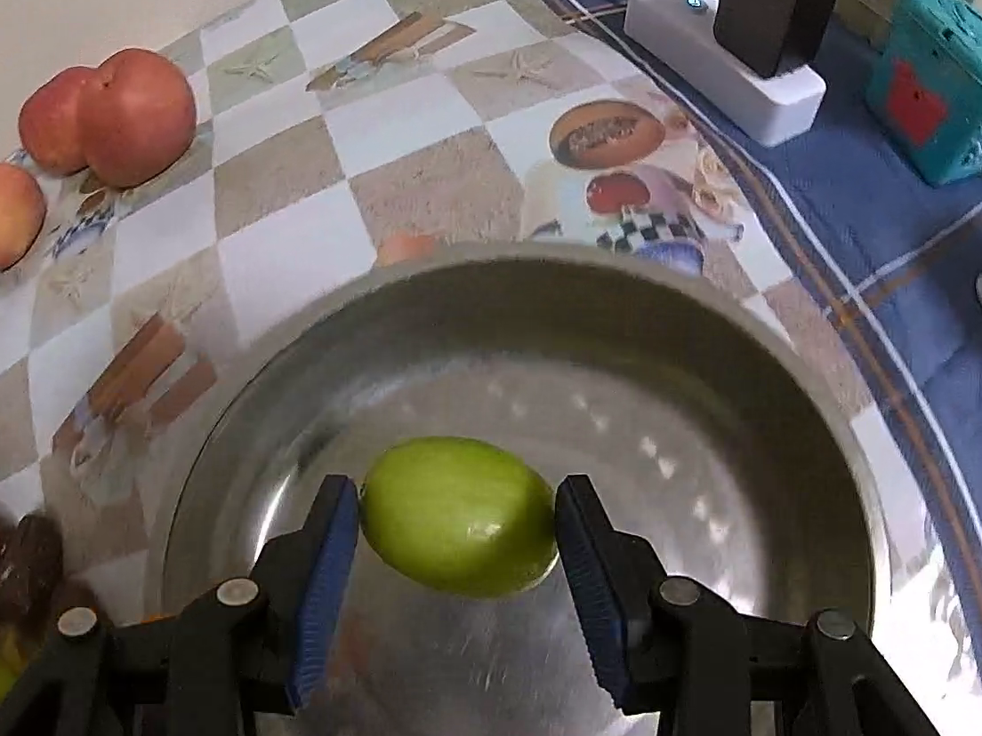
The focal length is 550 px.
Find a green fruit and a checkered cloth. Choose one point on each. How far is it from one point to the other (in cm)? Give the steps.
Green fruit: at (451, 510), depth ≈ 11.2 cm
Checkered cloth: at (337, 141), depth ≈ 24.1 cm
Difference in the image plane ≈ 14.3 cm
Depth difference = 24.1 - 11.2 = 12.9 cm
Total distance = sqrt(difference in the image plane^2 + depth difference^2) = sqrt(14.3^2 + 12.9^2) = 19.3 cm
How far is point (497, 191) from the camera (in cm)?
21.6
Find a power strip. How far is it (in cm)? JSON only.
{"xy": [668, 13], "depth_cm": 22.7}
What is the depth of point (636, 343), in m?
0.177
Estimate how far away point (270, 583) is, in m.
0.079
